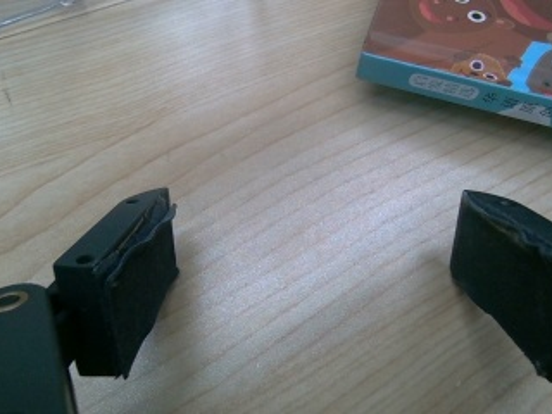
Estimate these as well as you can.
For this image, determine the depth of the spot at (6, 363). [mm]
49 mm

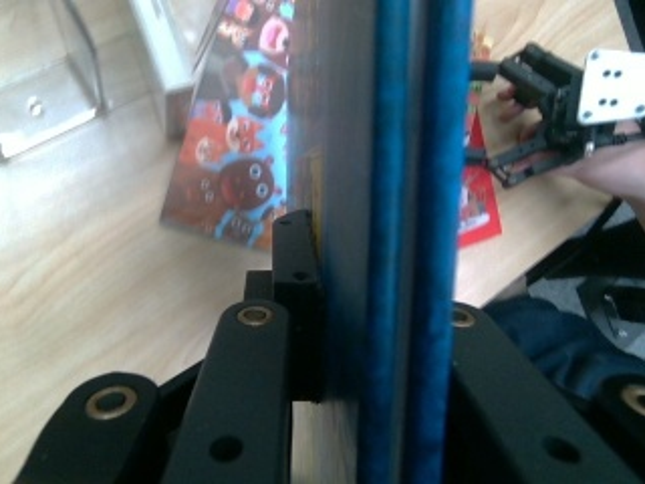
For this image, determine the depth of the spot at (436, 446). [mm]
57 mm

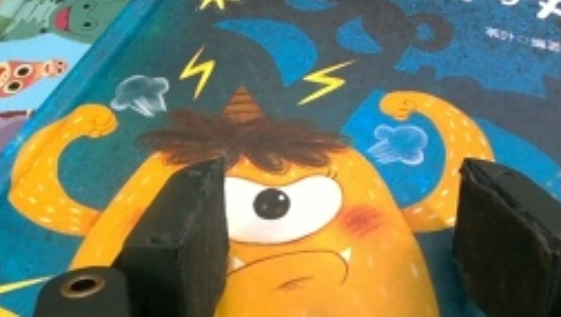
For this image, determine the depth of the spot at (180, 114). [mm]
133 mm

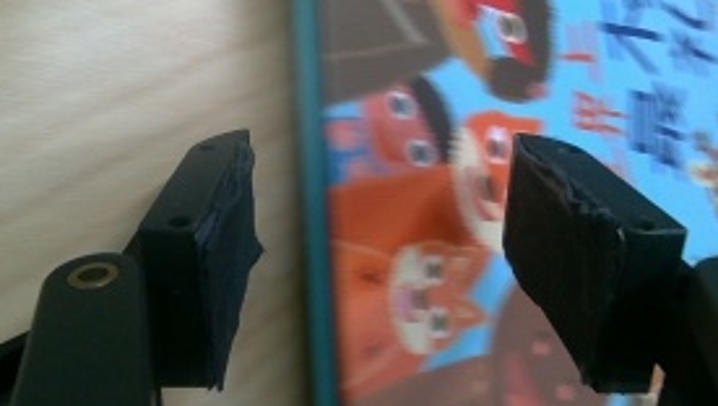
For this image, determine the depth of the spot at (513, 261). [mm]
102 mm

